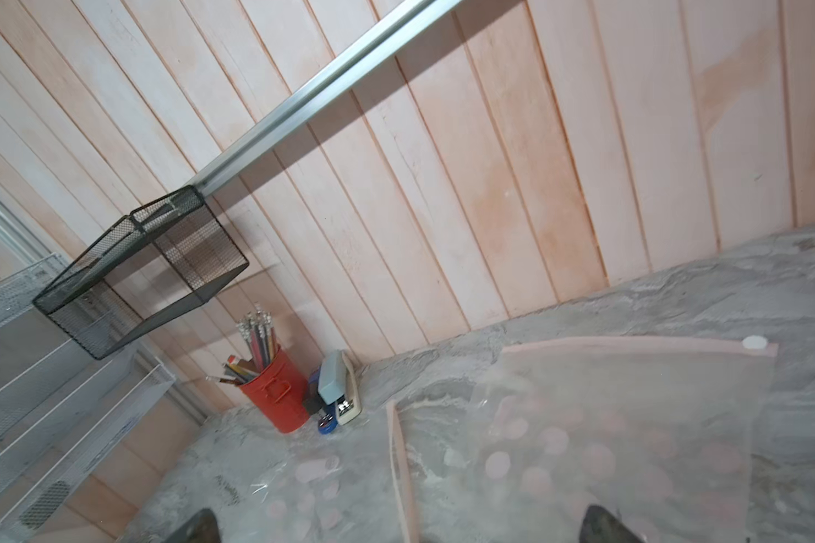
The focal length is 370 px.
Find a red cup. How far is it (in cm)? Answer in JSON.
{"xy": [275, 388], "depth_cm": 61.0}
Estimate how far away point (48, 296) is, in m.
0.593
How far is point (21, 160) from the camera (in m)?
0.657
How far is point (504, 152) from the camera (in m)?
0.438
